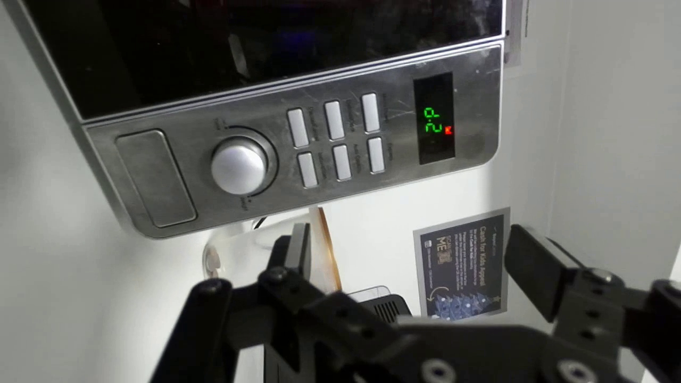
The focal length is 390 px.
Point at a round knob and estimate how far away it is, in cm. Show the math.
Pixel: (239, 165)
Opposite edges: (234, 139), (244, 195)
Span in pixels = sqrt((244 - 234)**2 + (195 - 139)**2) = 57 px
Actual span ~ 3.3 cm
Depth = focal length * actual span / span in pixels = 390 * 3.3 / 57 = 22.6 cm
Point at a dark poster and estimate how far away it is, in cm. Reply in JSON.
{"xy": [461, 265], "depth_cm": 95.4}
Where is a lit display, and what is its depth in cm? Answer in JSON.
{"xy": [435, 117], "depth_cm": 23.8}
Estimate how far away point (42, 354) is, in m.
0.170
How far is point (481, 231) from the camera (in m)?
0.910
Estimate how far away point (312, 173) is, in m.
0.240
